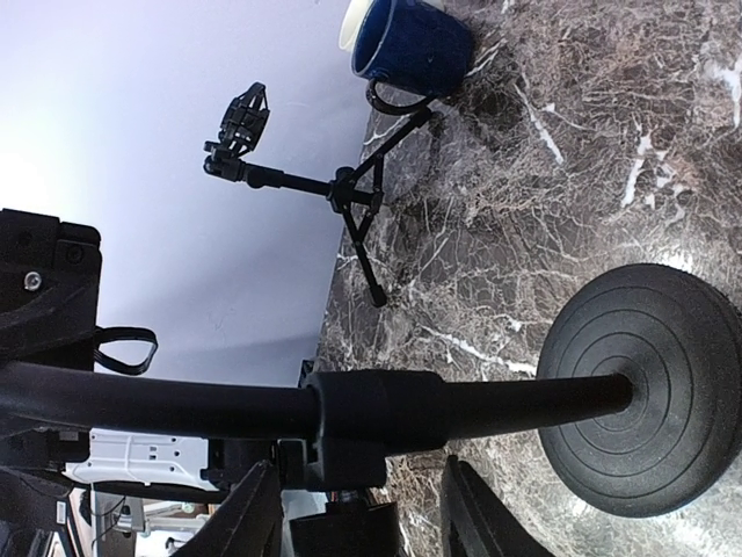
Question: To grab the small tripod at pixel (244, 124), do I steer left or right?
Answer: Left, no doubt.

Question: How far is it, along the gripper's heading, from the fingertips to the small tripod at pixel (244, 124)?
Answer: About 14.2 in along the axis.

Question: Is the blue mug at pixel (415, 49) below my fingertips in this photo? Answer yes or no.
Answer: No.

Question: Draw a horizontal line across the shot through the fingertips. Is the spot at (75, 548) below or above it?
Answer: In the shot, the spot at (75, 548) is below the fingertips.

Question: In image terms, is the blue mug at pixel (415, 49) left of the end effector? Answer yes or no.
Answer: no

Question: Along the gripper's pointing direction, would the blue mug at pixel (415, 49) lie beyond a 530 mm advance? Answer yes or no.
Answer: no

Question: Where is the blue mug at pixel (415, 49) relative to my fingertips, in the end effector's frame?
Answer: You'd move 1.7 in right, 5.3 in up and 10.9 in forward.

